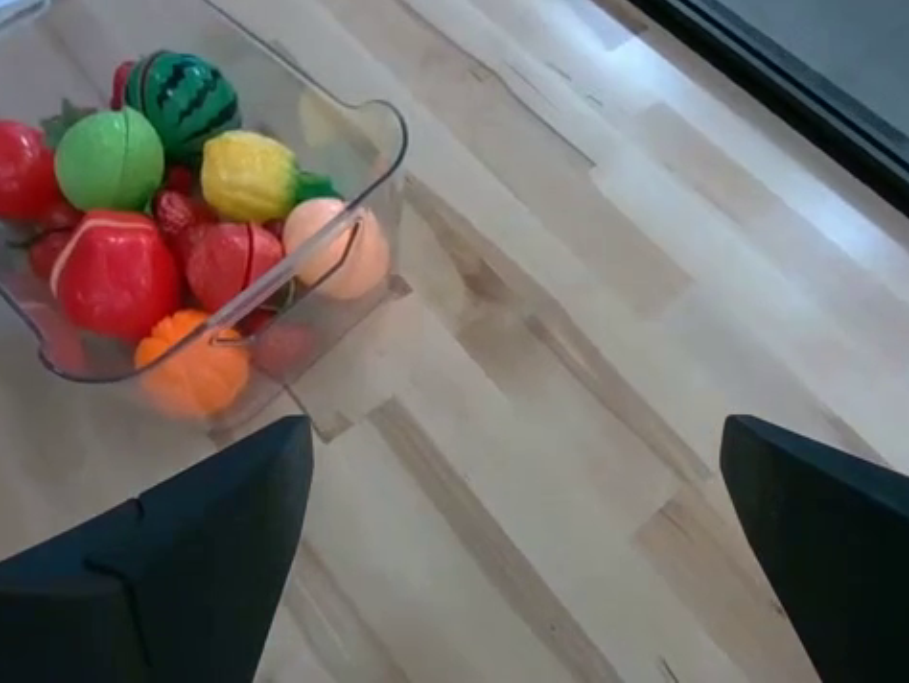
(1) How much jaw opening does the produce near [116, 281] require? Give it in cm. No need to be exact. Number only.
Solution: 5
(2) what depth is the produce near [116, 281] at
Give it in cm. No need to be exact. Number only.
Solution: 29
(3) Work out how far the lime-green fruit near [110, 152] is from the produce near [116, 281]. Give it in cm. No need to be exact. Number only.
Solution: 7
